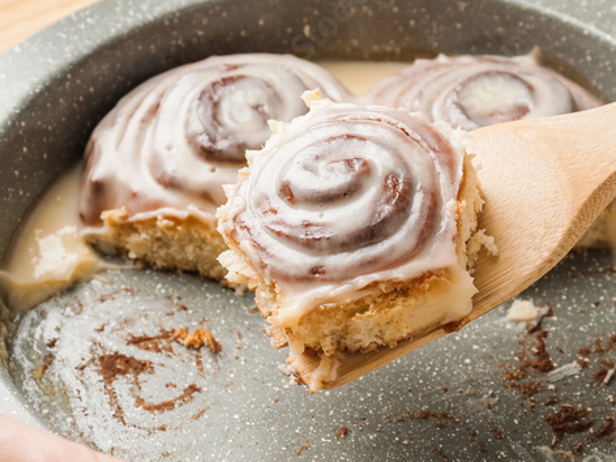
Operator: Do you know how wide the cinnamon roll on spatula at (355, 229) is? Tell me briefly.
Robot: Close to 66 mm.
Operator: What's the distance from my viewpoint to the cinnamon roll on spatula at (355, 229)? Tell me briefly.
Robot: The depth is 349 mm.
